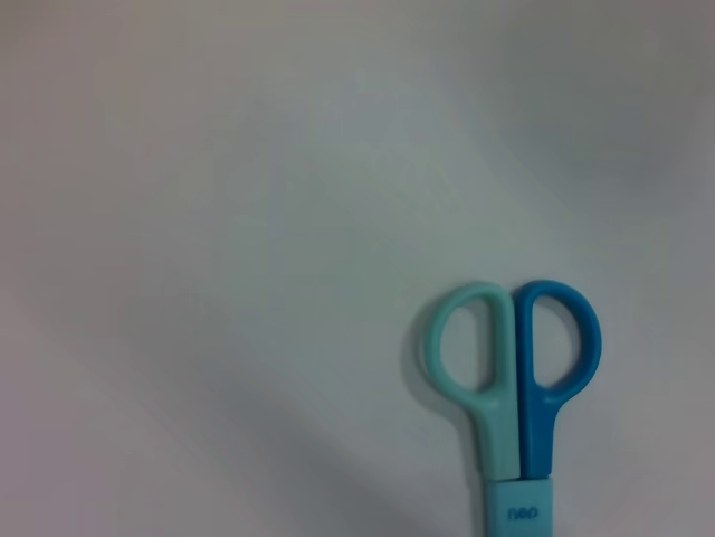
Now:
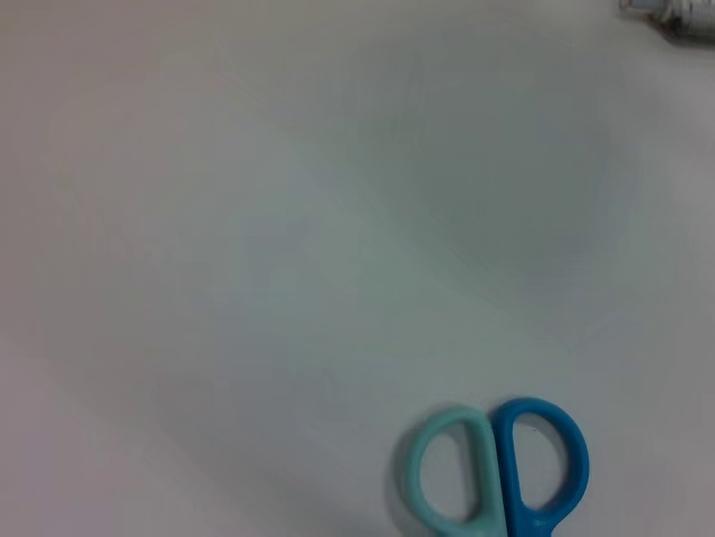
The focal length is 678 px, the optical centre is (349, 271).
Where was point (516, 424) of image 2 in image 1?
[535, 304]
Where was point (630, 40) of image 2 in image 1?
out of view
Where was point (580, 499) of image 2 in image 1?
[589, 381]
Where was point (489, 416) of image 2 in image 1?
[511, 293]
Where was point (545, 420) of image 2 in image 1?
[562, 304]
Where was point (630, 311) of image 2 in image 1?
[657, 209]
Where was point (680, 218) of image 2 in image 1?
out of view
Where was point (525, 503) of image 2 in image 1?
[536, 380]
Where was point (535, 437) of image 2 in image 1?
[551, 319]
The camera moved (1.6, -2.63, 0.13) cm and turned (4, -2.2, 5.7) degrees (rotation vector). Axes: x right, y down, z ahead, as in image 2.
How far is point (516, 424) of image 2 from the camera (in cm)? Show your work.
Same point in image 1: (535, 304)
Lens distortion: small
Without the rotation = (535, 304) rotated by (-4, 2.2, -5.7) degrees = (569, 332)
Parallax in y = 332 − 424 = -92 px
Pixels from centre = 332 − 271 = 61 px
Depth = (focal length × move down − pixels from centre × move ahead) ÷ parallax = (678 × (-2.63) − 61 × 0.13) ÷ (-92) = (-1783.14 − 7.93) ÷ (-92) = -1791.07 ÷ (-92) = 19.5 cm
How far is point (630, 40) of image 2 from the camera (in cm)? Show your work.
Same point in image 1: out of view, so can't triangulate
Depth by eye ≈ 22.0 cm
